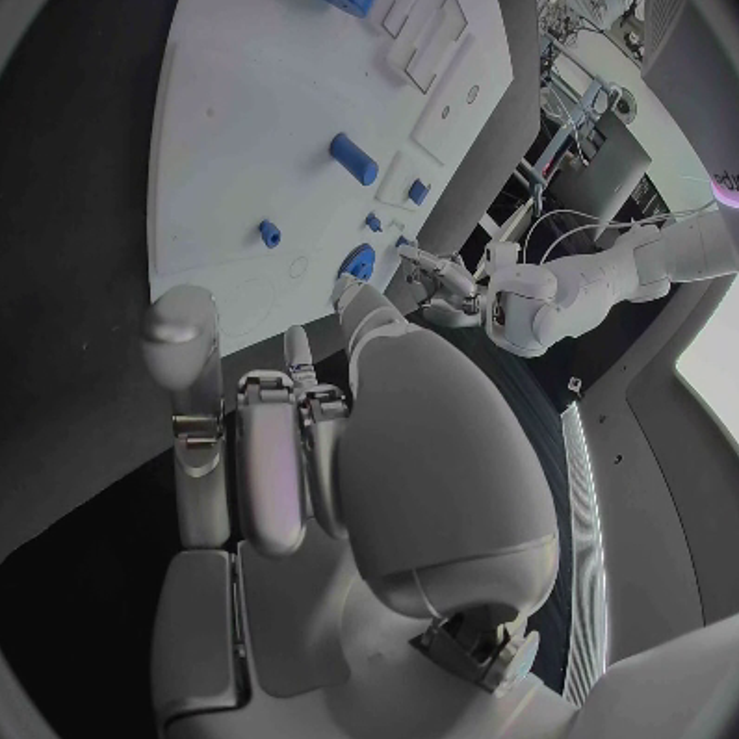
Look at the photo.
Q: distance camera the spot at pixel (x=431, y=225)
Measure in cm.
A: Around 43.1cm
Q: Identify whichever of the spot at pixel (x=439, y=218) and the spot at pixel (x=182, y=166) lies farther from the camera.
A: The spot at pixel (x=439, y=218)
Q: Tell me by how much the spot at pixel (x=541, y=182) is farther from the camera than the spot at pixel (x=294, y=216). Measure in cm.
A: Around 87.8cm
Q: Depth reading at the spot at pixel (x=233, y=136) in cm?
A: Around 9.7cm
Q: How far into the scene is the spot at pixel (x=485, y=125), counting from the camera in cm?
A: Around 29.8cm
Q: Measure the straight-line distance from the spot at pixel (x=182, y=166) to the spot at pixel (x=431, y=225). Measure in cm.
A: Around 42.6cm
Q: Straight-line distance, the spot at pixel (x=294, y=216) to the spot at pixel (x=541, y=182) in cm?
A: Around 153.1cm
